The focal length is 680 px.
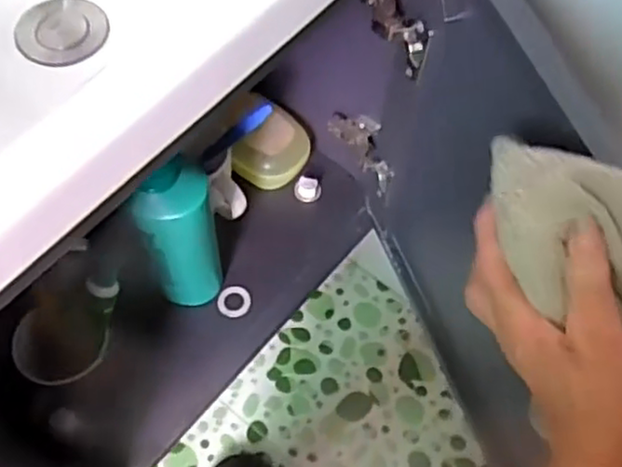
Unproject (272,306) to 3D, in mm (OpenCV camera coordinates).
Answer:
(-42, 78, 729)

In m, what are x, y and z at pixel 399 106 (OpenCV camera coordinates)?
(0.080, -0.114, 0.612)

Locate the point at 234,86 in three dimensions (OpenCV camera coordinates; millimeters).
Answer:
(-36, -69, 322)

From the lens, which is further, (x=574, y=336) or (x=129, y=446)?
(x=129, y=446)

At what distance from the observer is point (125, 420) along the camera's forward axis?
660 millimetres

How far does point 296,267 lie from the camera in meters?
0.75

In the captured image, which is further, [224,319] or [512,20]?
[224,319]

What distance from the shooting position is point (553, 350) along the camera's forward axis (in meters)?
0.35

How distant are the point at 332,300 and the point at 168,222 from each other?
51.2 cm

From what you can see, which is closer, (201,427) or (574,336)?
(574,336)

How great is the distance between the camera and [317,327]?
40.30 inches

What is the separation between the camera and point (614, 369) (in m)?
0.34

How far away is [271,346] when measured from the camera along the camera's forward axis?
3.304 feet

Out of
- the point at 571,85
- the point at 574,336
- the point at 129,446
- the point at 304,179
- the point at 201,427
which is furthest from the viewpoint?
the point at 201,427

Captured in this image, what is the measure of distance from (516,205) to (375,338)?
681 millimetres

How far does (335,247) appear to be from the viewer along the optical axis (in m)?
0.77

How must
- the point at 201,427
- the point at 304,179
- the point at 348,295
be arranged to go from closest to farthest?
the point at 304,179, the point at 201,427, the point at 348,295

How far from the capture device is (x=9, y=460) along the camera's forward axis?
566mm

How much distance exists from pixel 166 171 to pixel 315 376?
0.53m

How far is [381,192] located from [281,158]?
5.06 inches

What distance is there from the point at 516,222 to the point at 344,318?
690 mm

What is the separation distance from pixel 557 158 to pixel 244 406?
0.71 meters

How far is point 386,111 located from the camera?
0.64 m
